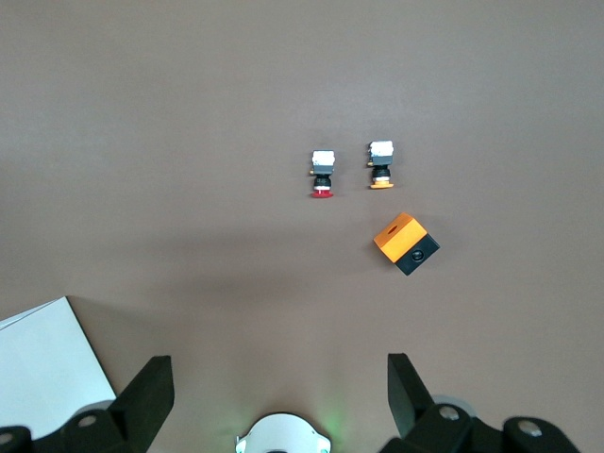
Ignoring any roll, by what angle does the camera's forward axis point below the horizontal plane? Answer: 80°
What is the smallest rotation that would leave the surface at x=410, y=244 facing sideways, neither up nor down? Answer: 89°
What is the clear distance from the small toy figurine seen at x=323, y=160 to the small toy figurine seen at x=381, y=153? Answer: 2.2 inches
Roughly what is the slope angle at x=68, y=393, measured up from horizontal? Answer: 87°
